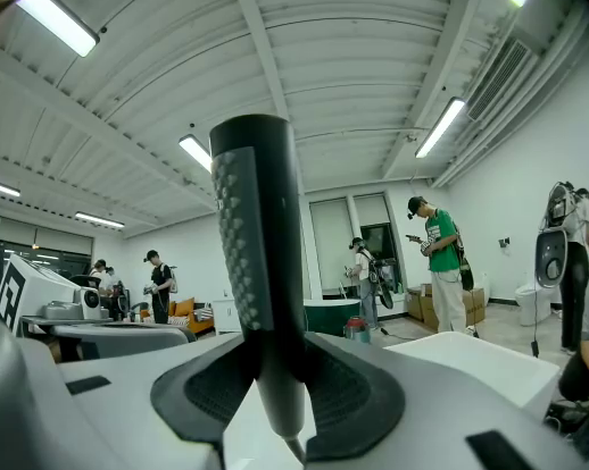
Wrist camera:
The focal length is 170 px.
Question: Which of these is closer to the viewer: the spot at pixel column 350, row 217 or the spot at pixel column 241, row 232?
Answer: The spot at pixel column 241, row 232

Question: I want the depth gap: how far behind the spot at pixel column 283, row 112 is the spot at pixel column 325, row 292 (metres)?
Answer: 1.75 metres

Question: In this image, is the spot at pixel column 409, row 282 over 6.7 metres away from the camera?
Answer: No

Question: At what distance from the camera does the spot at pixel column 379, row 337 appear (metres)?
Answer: 2.23 metres

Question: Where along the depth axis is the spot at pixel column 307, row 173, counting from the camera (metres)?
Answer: 3.30 metres

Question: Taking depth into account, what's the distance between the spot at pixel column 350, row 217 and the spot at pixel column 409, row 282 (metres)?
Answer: 1.80 metres

